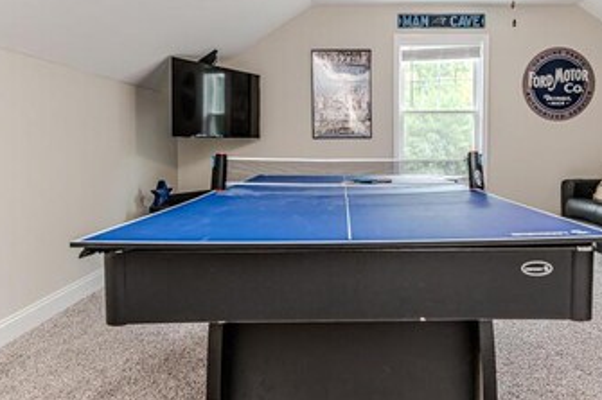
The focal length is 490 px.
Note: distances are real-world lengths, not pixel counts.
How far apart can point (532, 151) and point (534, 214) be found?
3626 millimetres

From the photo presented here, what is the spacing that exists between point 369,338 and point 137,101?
131 inches

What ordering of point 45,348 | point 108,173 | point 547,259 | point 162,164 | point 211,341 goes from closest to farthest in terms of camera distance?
point 547,259 → point 211,341 → point 45,348 → point 108,173 → point 162,164

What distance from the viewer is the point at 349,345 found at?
4.93ft

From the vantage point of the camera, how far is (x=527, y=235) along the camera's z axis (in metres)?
1.12

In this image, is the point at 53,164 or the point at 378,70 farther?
the point at 378,70

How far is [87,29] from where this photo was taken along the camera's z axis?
2943 mm

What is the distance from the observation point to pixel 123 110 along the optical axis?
3913 mm

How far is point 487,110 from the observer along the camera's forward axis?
470 centimetres

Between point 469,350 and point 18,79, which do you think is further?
point 18,79

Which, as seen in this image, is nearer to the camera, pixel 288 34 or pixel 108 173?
pixel 108 173

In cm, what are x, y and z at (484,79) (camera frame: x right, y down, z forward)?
(187, -123, 468)

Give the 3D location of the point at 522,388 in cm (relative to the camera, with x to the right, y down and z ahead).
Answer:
(92, 78, 198)

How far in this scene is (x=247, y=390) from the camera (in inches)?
60.0

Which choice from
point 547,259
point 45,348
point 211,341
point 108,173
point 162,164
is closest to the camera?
point 547,259

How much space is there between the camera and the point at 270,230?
1322 mm

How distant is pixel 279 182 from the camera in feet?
9.82

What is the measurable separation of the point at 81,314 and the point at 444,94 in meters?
3.71

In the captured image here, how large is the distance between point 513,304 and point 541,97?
425 cm

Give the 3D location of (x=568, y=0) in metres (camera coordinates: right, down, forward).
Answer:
(2.64, -1.96, 4.39)

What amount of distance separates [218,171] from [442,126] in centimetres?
309

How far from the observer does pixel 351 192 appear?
2365mm

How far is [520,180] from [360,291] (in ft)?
13.8
